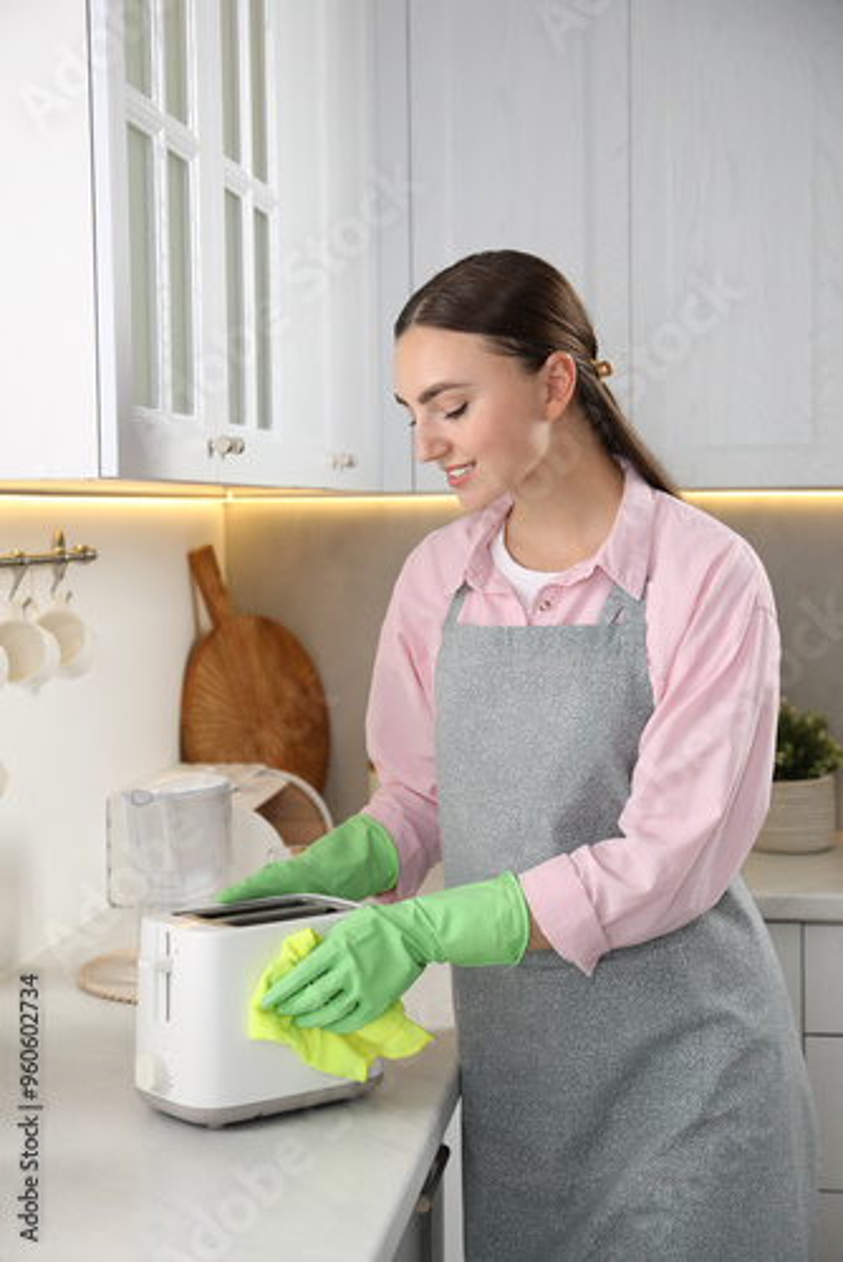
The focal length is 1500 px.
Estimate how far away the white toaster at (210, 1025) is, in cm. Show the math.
Endpoints: (135, 1064), (381, 1064)
Physical size ≈ 20.8 cm
Size in the image = 381 − 135 = 246 px
Depth = focal length × physical size / size in the image = 1500 × 20.8 / 246 = 126.8 cm
